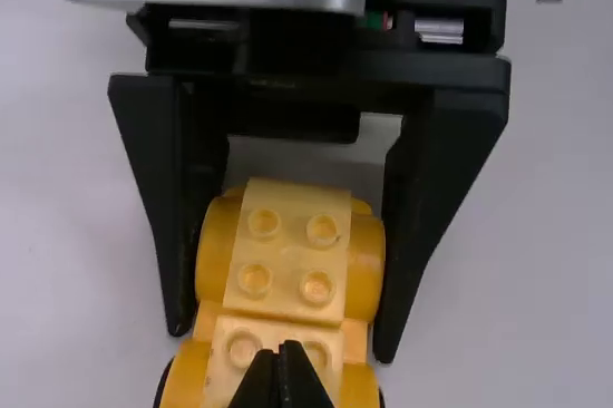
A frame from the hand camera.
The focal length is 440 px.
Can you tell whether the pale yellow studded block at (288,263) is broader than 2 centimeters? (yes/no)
Yes.

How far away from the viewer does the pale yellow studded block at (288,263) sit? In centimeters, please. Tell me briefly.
The pale yellow studded block at (288,263) sits 11.7 centimeters from the camera.

